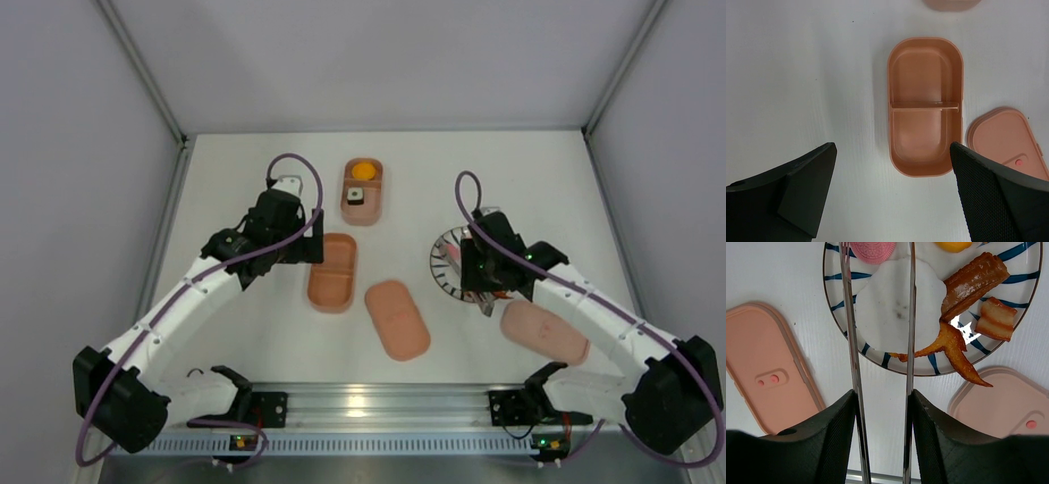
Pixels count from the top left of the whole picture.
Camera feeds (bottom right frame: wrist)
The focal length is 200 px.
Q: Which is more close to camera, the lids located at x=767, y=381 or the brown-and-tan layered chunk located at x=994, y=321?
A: It's the brown-and-tan layered chunk.
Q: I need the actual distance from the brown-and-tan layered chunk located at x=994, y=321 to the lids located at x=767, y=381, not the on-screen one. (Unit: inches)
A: Approximately 10.6 in.
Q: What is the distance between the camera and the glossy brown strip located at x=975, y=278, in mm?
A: I'd say 181 mm.
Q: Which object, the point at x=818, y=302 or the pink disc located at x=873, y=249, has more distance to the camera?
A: I'd go with the point at x=818, y=302.
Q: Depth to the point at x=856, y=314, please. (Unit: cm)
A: Roughly 20.8 cm.
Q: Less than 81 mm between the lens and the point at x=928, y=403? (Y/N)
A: N.
